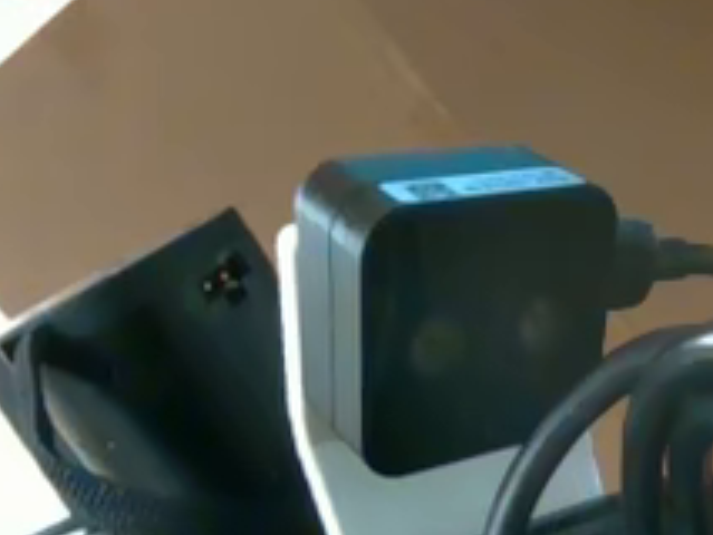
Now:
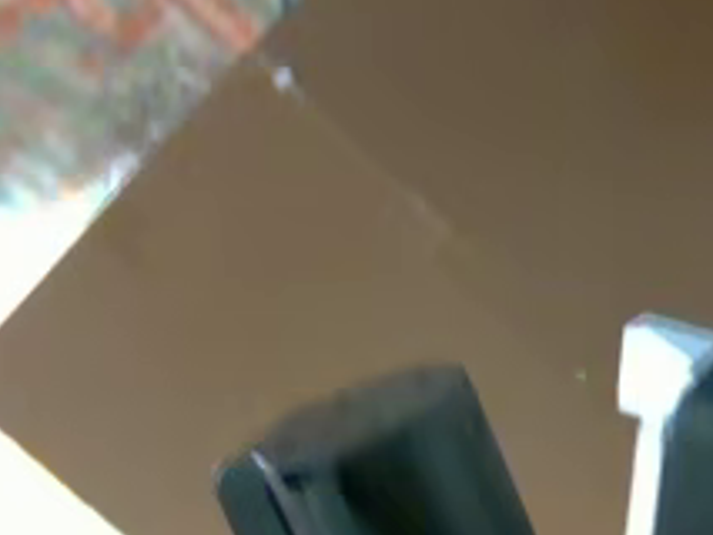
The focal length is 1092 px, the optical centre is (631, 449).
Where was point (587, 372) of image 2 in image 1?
hidden
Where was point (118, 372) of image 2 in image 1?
[60, 190]
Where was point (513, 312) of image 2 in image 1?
hidden
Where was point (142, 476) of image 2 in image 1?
hidden
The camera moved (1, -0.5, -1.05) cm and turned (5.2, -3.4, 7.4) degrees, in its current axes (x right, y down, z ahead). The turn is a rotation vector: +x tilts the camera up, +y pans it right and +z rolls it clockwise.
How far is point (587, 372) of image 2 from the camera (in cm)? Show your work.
Same point in image 1: hidden, so can't triangulate
Estimated depth ≈ 102.3 cm
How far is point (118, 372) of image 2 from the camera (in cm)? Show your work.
Same point in image 1: (60, 190)
Lens distortion: small
With the camera's turn undone = (60, 190) rotated by (-5.2, 3.4, -7.4) degrees = (126, 366)
Parallax in x = 126 - 118 = 8 px, too small to triangulate
Estimated depth ≈ 100.3 cm
